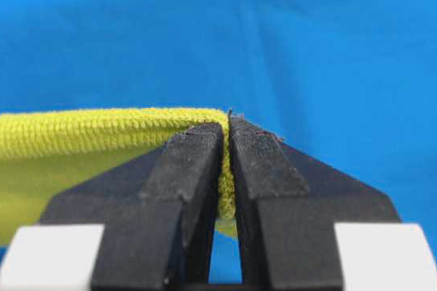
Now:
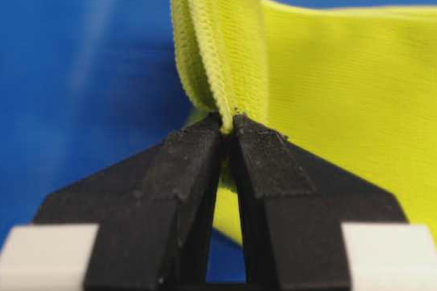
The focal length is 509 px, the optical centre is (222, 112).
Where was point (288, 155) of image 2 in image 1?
on the gripper
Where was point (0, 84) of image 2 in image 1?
out of view
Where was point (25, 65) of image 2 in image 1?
out of view
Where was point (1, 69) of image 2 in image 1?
out of view
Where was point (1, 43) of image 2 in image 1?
out of view
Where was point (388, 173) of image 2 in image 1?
out of view
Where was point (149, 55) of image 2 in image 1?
out of view
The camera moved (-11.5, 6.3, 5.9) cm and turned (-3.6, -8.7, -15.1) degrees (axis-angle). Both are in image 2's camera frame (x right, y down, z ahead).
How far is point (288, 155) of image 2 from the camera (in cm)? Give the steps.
Same point in image 1: it moves with the camera, so can't triangulate
Depth ≈ 10.6 cm
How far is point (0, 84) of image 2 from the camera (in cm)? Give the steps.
Same point in image 1: out of view, so can't triangulate
Depth ≈ 27.7 cm
